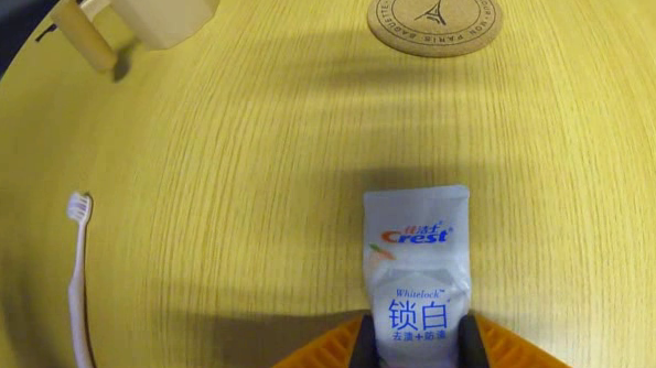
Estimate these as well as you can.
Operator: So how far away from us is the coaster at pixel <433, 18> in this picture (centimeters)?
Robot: 20.4
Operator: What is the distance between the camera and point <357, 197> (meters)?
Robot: 0.167
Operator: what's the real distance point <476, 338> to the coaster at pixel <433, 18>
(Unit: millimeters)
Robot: 213
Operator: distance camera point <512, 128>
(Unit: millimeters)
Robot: 162
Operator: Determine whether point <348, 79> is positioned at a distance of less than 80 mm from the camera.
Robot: no
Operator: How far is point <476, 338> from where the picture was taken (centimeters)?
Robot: 11.1
